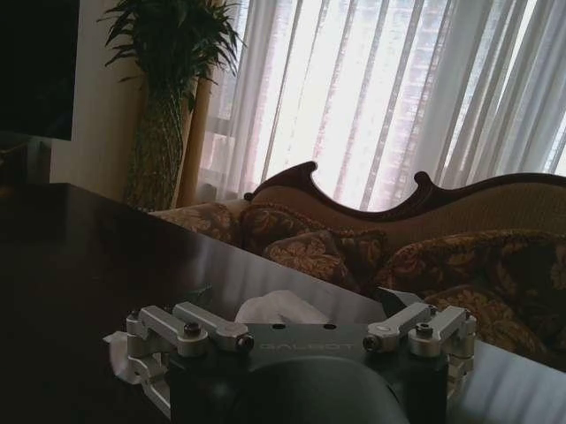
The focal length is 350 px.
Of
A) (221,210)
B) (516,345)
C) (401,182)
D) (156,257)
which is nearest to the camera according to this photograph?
(156,257)

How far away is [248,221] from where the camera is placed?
65.53 inches

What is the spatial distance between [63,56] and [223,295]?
2177 millimetres

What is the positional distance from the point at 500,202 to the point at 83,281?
1547 millimetres

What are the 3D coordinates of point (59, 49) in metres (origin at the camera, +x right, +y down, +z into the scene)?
(-1.255, -0.948, 1.959)

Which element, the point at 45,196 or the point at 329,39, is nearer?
the point at 45,196

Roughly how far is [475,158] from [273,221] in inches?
50.19

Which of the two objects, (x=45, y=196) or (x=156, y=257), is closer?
(x=156, y=257)

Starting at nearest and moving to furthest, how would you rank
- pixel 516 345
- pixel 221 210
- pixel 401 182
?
pixel 516 345
pixel 221 210
pixel 401 182

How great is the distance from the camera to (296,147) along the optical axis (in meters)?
2.432

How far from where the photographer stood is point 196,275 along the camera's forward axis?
19.54 inches

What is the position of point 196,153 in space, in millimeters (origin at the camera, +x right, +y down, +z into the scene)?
(-647, -482, 2720)

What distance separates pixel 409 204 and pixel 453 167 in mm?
645

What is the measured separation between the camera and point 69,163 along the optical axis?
7.968 ft

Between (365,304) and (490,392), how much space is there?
0.184m

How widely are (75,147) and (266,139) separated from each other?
1.356m

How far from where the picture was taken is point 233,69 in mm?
2563

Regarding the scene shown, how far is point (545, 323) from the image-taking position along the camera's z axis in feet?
3.853

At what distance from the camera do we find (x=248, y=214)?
66.52 inches

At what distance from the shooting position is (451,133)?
6.663 ft

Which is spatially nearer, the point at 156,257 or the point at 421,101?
the point at 156,257

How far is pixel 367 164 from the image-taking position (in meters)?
2.246

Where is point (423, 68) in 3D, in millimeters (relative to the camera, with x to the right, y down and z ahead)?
(856, -870, 2045)
